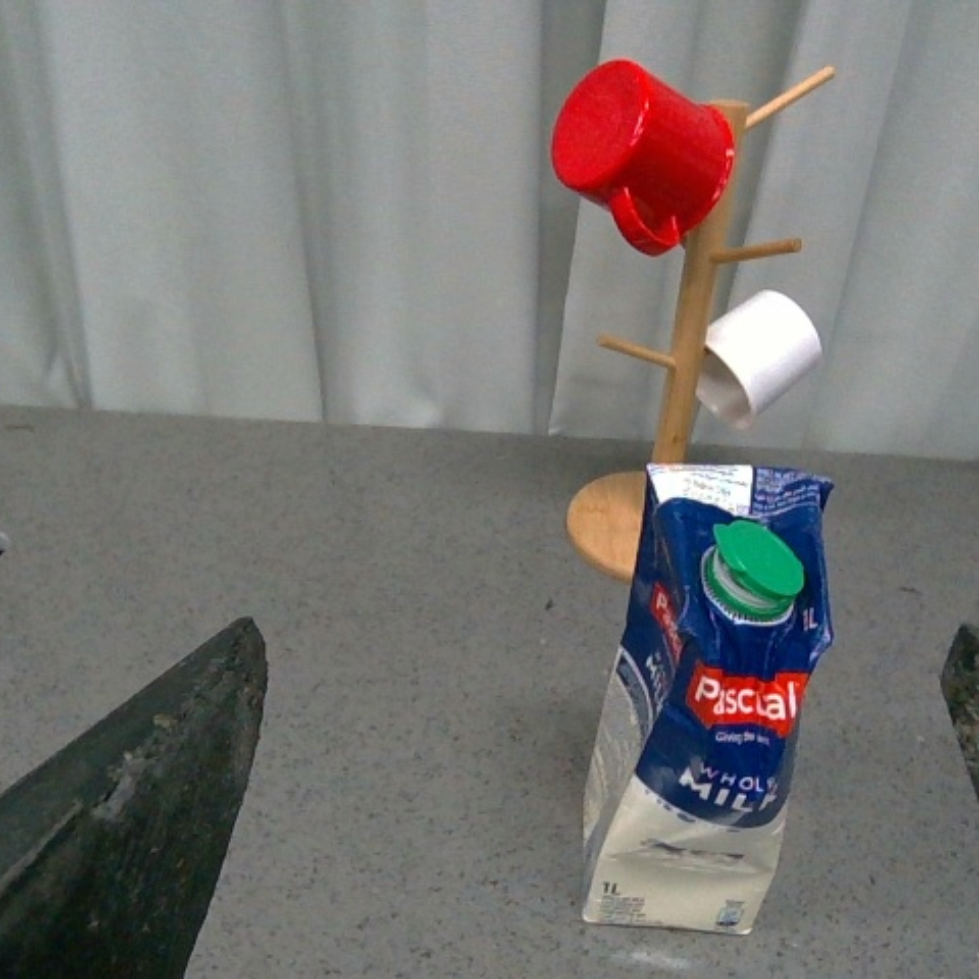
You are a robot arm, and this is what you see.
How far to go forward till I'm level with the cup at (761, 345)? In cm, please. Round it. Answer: 41 cm
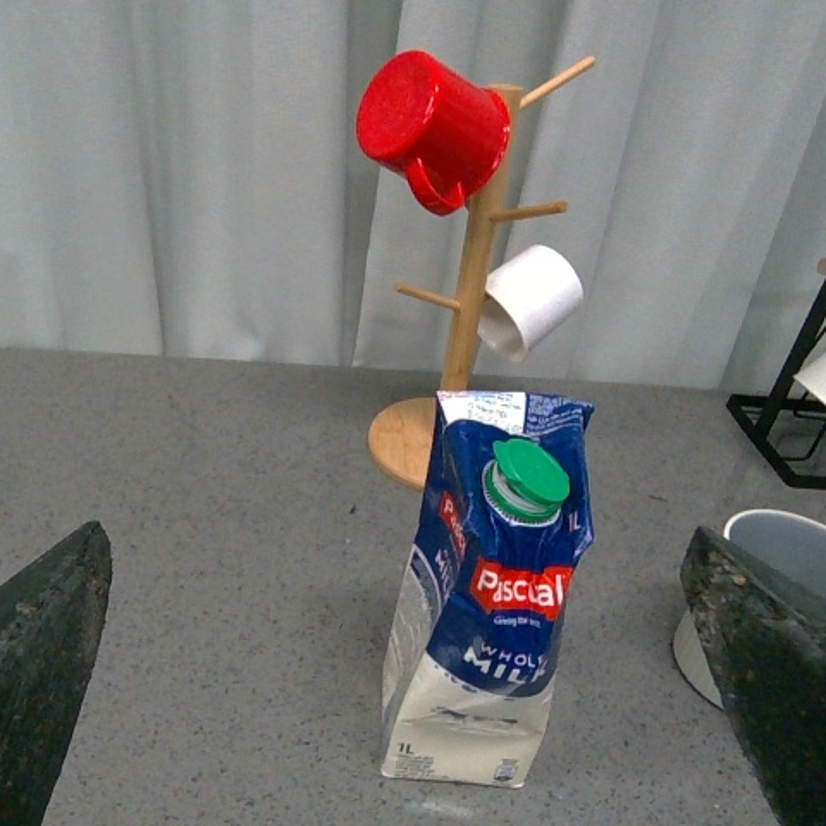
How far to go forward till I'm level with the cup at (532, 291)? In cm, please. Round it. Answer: 41 cm
